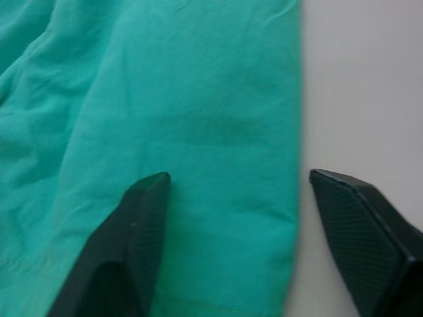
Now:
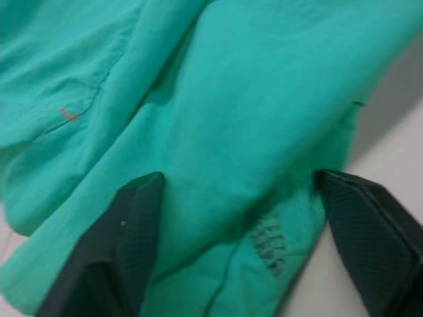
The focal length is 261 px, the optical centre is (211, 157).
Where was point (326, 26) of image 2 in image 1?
out of view
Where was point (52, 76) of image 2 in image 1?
out of view
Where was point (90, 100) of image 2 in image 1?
out of view
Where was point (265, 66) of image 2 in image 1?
out of view
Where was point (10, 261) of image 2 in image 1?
out of view
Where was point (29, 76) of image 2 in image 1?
out of view
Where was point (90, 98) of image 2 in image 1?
out of view
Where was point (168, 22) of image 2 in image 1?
out of view
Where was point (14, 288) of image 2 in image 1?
out of view
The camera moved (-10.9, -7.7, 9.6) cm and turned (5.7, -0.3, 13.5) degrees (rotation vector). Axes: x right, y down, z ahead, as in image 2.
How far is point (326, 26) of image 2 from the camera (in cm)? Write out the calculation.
In image 1: out of view, so can't triangulate
Estimated depth ≈ 8.0 cm
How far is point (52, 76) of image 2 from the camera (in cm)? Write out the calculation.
In image 1: out of view, so can't triangulate
Estimated depth ≈ 13.7 cm
